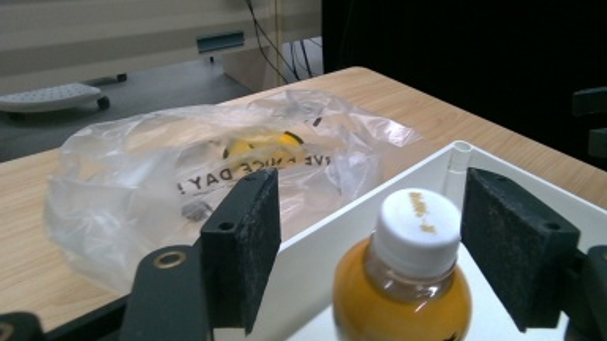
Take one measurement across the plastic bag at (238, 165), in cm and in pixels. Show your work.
Physical size ≈ 29.1 cm
Opposite edges: (48, 229), (381, 118)
Size in the image = sqrt((381 - 48)^2 + (229 - 118)^2) = 351 px
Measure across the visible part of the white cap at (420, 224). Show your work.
Physical size ≈ 3.1 cm
Opposite edges: (406, 274), (430, 191)
Size in the image = sqrt((430 - 406)^2 + (274 - 191)^2) = 86 px
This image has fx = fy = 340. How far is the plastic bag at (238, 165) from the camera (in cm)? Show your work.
Depth = focal length * physical size / size in the image = 340 * 29.1 / 351 = 28.2 cm
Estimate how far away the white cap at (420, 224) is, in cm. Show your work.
Depth = focal length * physical size / size in the image = 340 * 3.1 / 86 = 12.3 cm
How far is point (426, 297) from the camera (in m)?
0.126
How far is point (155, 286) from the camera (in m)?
0.059
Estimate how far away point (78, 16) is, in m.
1.122
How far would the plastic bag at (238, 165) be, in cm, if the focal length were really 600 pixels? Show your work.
Depth = focal length * physical size / size in the image = 600 * 29.1 / 351 = 49.7 cm
